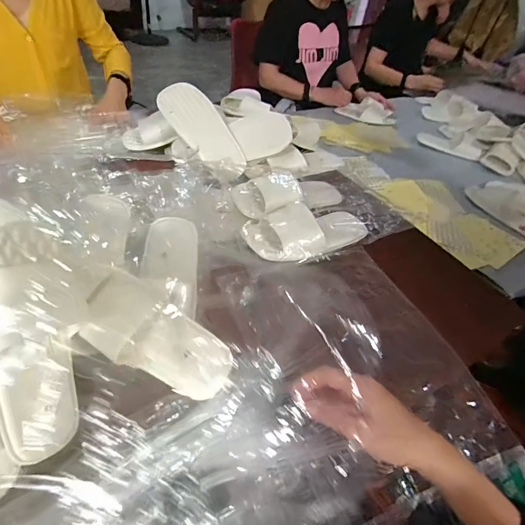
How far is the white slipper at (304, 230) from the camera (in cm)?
65.8
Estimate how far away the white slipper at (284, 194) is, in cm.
74.1
